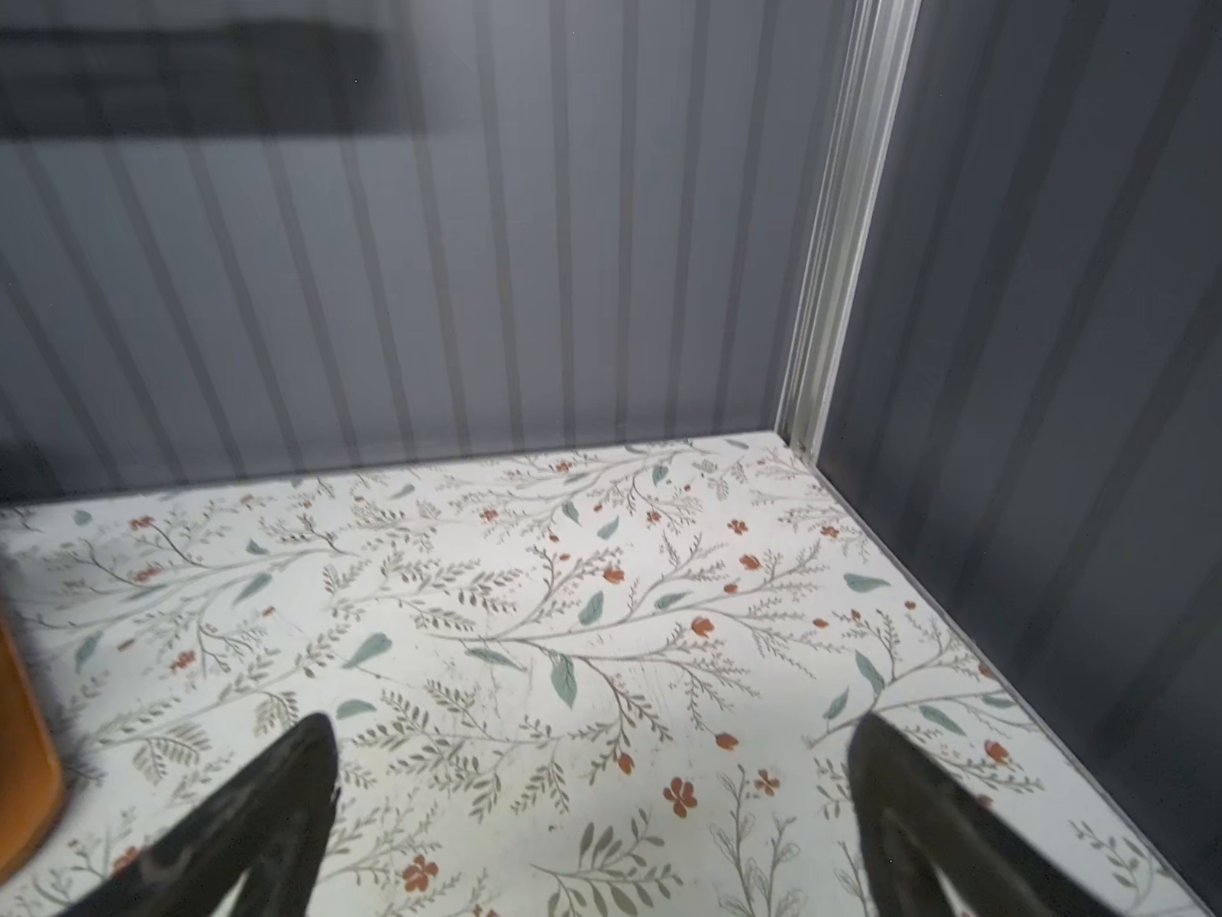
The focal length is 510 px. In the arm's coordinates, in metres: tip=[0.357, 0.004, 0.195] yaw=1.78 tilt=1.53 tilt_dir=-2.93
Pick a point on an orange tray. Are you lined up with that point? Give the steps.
Orange tray: at (3, 750)
Going straight down, the gripper lands: below the picture
Error right in the picture ≈ -0.321 m
Error up in the picture ≈ 0.114 m
Picture right, in the arm's axes = (cos(yaw), sin(yaw)) = (cos(1.78), sin(1.78)) = (-0.208, 0.978)
Picture up, in the arm's axes = (-sin(yaw), cos(yaw)) = (-0.978, -0.208)
Move = error right · picture right + error up · picture up = -0.321 · (-0.208, 0.978) + 0.114 · (-0.978, -0.208) = (-0.045, -0.338) m
Goal = tip + move = (0.357, 0.004) + (-0.045, -0.338) = (0.312, -0.334) m
Length of the move = √((-0.045)² + (-0.338)²) = 0.341 m
Lined up (within 0.02 m)? 0.341 ≥ 0.02, so no
